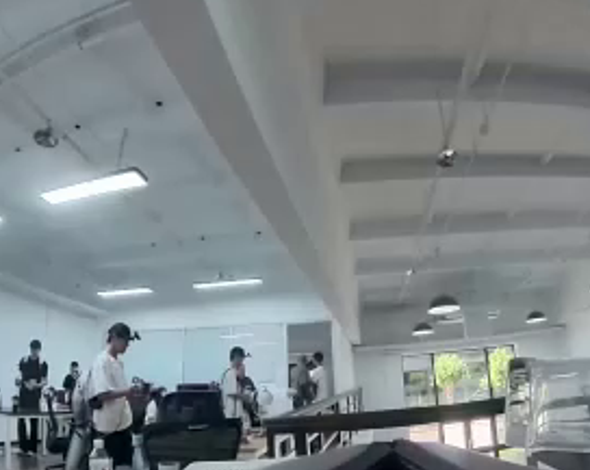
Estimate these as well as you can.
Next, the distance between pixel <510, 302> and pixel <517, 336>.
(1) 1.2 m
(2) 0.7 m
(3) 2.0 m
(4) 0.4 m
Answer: (2)
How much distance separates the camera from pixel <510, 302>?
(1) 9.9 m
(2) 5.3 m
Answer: (2)
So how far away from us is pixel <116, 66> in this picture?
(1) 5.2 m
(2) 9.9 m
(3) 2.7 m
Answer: (3)
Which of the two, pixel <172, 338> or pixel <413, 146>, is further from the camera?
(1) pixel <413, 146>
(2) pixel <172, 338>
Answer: (2)
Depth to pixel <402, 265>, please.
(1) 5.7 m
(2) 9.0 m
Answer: (1)
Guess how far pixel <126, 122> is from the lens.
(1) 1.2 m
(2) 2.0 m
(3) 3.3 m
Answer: (3)
